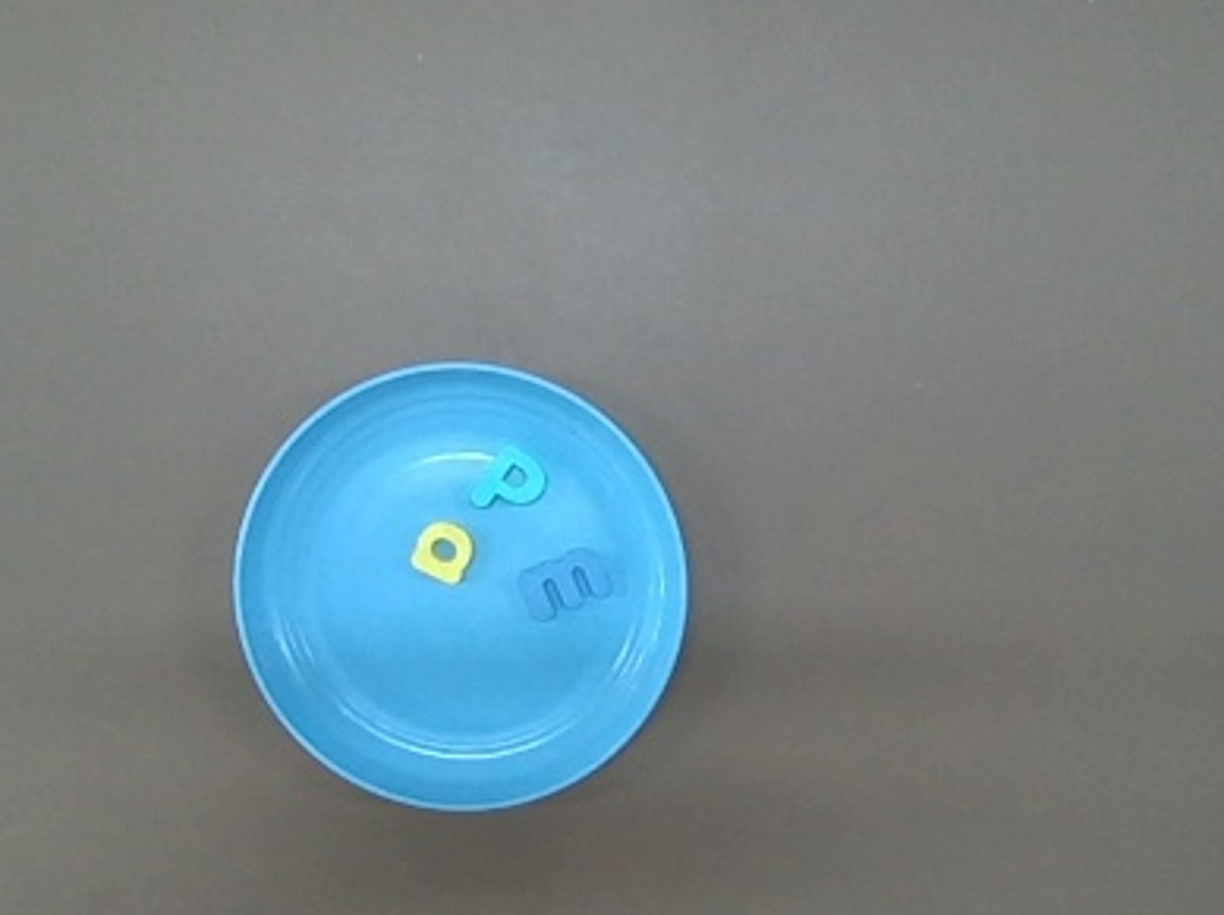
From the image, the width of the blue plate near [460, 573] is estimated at 7.7in.
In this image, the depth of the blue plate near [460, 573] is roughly 21.5in.
